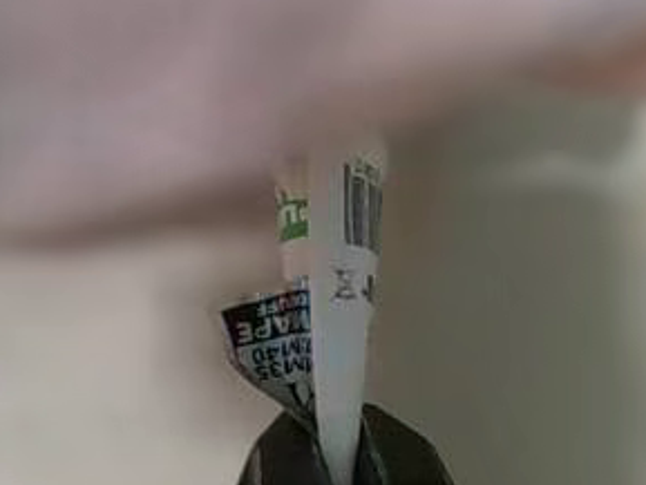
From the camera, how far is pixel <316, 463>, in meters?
0.092 m
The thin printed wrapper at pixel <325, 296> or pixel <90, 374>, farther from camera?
Pixel <90, 374>
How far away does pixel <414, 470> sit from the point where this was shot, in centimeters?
8.7 cm
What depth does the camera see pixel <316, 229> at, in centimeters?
10.1 cm
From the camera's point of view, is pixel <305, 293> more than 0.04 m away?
Yes
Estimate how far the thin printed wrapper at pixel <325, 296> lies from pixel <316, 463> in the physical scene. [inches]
0.7 in
